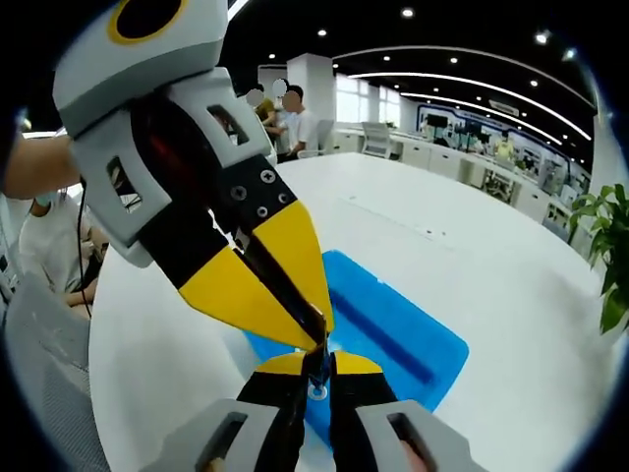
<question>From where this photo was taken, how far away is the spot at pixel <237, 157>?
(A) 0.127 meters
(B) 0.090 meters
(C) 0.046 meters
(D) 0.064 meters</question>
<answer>D</answer>
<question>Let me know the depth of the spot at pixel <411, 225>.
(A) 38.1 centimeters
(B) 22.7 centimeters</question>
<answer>A</answer>
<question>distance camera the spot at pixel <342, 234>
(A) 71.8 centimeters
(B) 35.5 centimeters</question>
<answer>B</answer>
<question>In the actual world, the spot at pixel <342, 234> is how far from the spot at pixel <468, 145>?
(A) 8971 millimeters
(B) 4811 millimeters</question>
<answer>B</answer>
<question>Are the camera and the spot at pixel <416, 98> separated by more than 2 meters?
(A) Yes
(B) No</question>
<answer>A</answer>
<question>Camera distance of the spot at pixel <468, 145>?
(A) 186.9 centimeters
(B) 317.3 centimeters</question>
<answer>B</answer>
